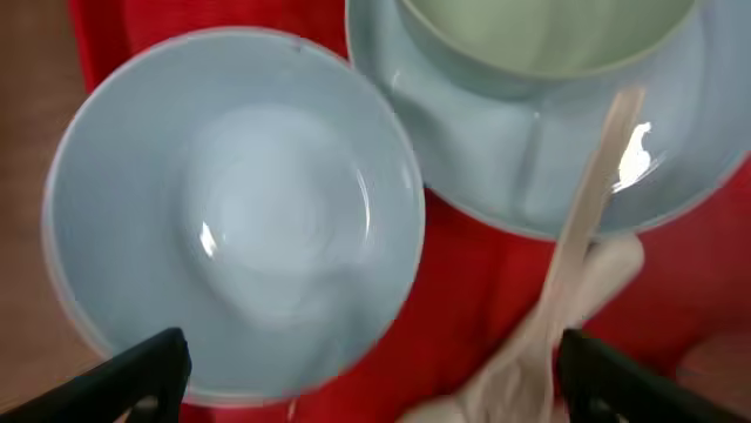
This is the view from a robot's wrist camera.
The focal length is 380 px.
Current distance from fingertips to the light blue plate at pixel (469, 154), in centimetres? No need to be exact. Answer in a sentence.
Measured from the fingertips, the light blue plate at pixel (469, 154) is 10 cm away.
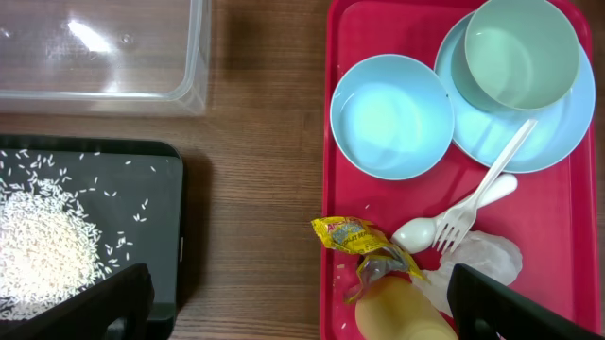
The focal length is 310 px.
Current distance from fingertips to the black tray at pixel (162, 235), in centimetres? No need to be exact. Answer in a sentence.
Measured from the fingertips, the black tray at pixel (162, 235) is 26 cm away.
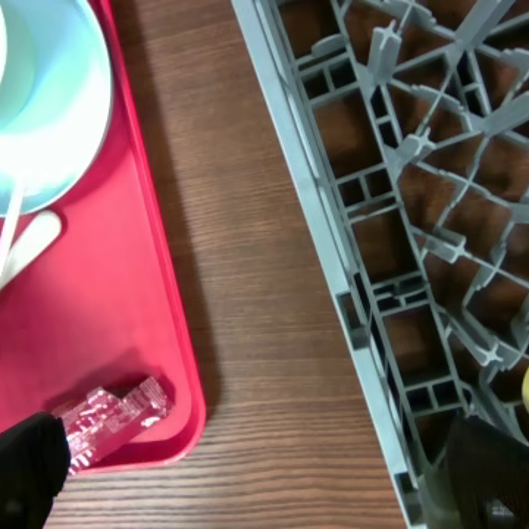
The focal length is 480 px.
Current distance from fingertips to the rack at pixel (391, 294), in centimetres? No need to be exact. Answer in a sentence.
Measured from the fingertips, the rack at pixel (391, 294) is 23 cm away.
